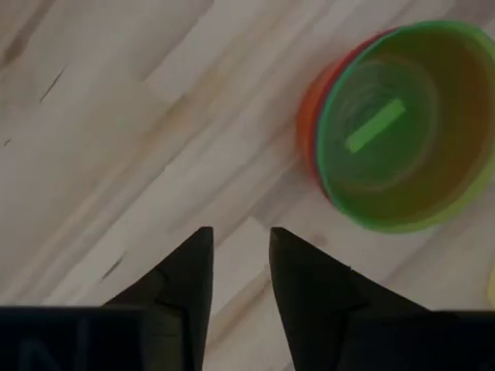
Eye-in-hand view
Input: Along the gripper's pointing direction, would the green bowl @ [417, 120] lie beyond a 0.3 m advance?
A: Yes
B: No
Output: B: No
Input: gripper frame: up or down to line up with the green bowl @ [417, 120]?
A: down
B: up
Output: B: up
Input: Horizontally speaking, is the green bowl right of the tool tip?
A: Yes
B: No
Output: A: Yes
